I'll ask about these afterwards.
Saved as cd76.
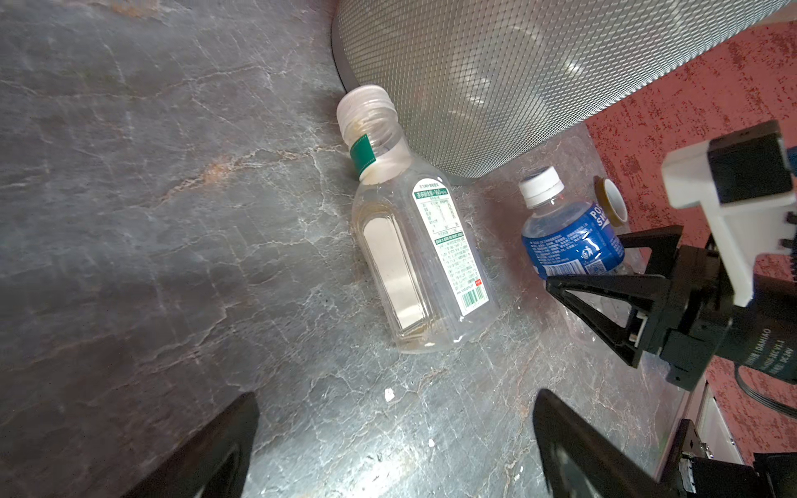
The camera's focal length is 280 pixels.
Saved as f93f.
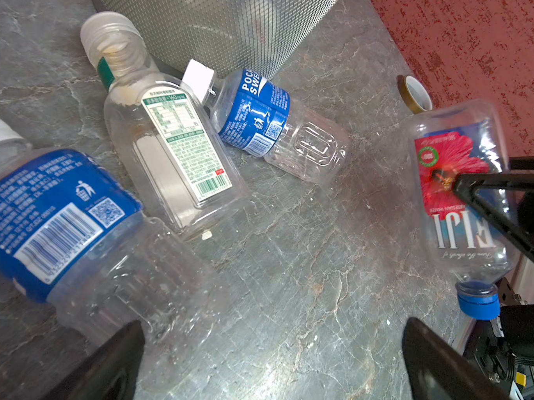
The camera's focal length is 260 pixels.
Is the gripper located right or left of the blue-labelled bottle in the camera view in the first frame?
Left.
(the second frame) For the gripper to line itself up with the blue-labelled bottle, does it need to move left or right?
Left.
